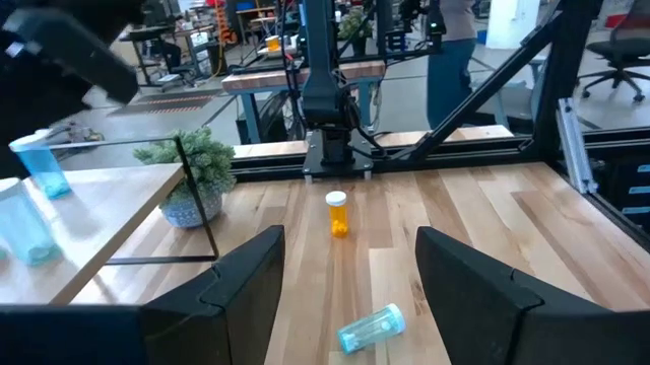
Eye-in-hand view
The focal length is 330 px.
Sideways adjustment for the blue bottle near 382,324? A rough figure will do. 42 mm right
Along the gripper's pointing direction, would the blue bottle near 382,324 lie beyond a 100 mm advance? (Y/N) Y
Looking at this photo, what's the depth of the orange bottle near 335,198? A rough figure will do. 436 mm
Looking through the gripper camera, what's the vertical distance between the gripper's aim line and the blue bottle near 382,324? A rough figure will do. 179 mm down
